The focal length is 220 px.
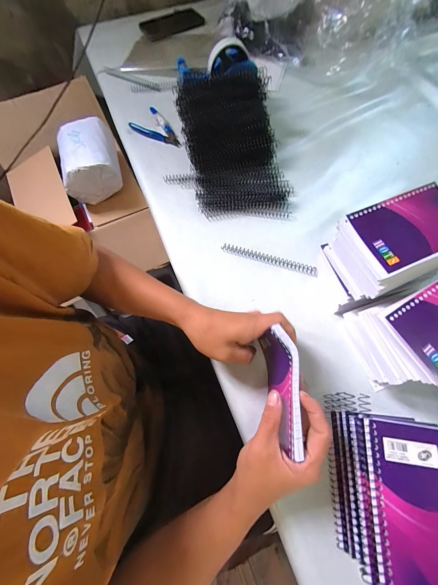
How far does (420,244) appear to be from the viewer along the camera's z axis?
0.244m

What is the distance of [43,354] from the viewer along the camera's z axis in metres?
0.200

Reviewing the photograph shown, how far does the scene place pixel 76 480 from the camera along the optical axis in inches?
7.84

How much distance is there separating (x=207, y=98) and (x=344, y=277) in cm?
37.9

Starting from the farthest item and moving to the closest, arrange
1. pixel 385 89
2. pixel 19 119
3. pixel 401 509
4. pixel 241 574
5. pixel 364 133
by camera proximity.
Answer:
pixel 241 574, pixel 19 119, pixel 385 89, pixel 364 133, pixel 401 509

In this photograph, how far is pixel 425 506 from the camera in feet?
0.667

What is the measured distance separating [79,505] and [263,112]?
23.61 inches

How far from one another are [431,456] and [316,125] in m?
0.587

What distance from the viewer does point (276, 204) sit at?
401mm

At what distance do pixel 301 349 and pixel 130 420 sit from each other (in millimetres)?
248

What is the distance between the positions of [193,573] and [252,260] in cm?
36.4

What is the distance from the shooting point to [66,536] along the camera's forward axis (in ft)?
0.573

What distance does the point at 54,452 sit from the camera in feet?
0.617

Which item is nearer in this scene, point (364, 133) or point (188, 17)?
point (364, 133)

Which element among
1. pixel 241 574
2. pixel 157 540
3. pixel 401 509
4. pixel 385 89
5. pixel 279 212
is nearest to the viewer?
pixel 401 509

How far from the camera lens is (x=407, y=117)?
0.487 meters

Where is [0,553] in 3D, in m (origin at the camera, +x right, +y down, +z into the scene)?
(-0.139, 0.166, 0.143)

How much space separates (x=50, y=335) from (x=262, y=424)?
0.223m

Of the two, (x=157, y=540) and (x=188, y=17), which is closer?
(x=157, y=540)

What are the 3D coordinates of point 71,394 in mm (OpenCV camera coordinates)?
(-139, 96, 211)

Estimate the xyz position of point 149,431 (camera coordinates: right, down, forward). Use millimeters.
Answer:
(-117, 233, 375)

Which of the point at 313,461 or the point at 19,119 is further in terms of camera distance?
the point at 19,119

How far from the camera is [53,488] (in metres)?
0.180
